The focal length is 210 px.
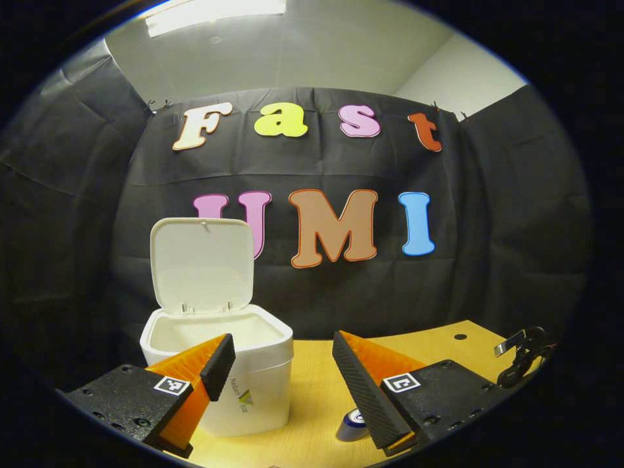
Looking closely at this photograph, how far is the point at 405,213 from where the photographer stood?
74.1 cm

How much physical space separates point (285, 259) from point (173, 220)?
0.459 m

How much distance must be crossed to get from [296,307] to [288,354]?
1.659 feet

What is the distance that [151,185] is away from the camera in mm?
677

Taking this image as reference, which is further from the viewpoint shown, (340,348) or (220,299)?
(220,299)

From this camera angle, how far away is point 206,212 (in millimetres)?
703

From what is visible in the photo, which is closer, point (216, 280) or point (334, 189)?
point (216, 280)

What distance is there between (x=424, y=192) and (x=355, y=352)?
32.26 inches

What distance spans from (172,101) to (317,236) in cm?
117.0

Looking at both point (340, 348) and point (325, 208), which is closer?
point (340, 348)

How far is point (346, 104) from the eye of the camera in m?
0.758

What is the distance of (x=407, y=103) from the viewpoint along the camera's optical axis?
0.765 metres

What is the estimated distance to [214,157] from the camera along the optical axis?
28.29 inches

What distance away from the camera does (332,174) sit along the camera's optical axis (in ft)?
2.405

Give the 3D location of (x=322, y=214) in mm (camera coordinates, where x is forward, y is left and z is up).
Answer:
(707, -36, 75)

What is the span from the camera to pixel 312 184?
2.385 ft

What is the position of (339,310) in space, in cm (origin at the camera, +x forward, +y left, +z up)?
(73.6, -11.3, -33.0)
